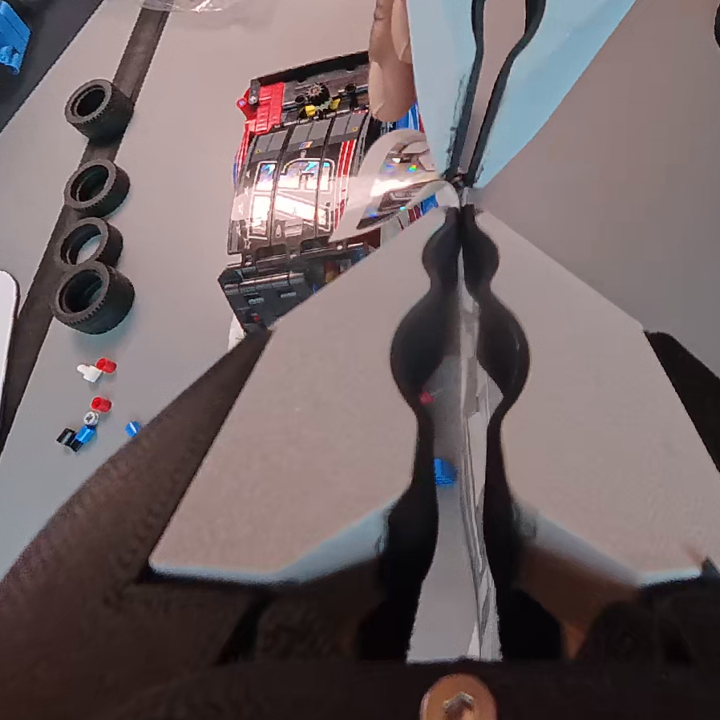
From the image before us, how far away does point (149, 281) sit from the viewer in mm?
442

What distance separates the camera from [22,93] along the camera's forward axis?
0.560m

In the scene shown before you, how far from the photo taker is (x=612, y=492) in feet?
0.234

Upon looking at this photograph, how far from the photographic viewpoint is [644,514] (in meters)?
0.069

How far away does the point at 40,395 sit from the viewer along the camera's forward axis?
443 mm

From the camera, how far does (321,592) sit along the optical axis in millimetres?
71

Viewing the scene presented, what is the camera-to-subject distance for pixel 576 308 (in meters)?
0.097
